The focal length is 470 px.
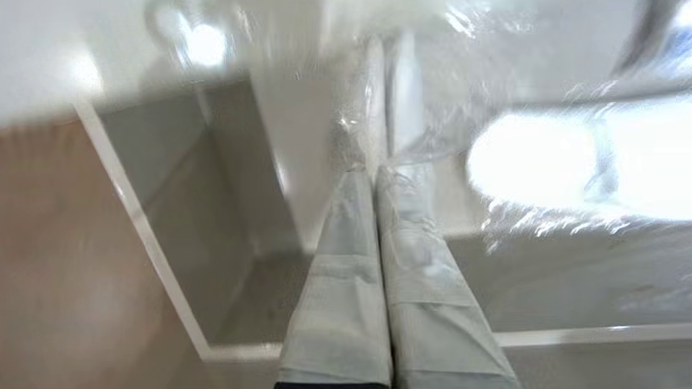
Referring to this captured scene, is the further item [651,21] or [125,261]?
[125,261]

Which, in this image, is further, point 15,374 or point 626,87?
point 15,374

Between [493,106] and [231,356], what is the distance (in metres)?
0.332

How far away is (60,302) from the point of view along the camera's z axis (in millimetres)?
1271

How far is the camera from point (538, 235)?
473 millimetres

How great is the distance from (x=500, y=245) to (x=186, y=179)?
312 mm

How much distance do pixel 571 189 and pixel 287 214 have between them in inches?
11.45

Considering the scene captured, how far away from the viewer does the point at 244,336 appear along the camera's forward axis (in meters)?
0.443

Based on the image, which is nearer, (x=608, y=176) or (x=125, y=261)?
(x=608, y=176)

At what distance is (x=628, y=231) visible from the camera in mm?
450

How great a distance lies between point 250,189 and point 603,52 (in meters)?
0.363

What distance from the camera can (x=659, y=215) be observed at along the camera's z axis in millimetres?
433

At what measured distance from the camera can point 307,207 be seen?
0.525 meters

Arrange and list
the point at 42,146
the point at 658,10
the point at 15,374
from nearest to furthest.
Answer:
the point at 658,10
the point at 42,146
the point at 15,374

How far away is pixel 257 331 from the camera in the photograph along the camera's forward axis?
1.464 ft

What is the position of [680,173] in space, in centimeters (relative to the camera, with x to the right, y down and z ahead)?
(28.8, -1.8, 41.2)

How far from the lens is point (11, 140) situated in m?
1.032

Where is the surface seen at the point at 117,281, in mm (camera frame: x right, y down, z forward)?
(-604, 230, 1206)

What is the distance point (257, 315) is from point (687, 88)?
0.431 metres

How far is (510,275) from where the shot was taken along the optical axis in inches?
17.37

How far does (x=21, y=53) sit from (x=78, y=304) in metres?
1.208

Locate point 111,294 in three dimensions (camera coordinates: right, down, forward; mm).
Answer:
(-633, 272, 1231)

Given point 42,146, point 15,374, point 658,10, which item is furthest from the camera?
point 15,374
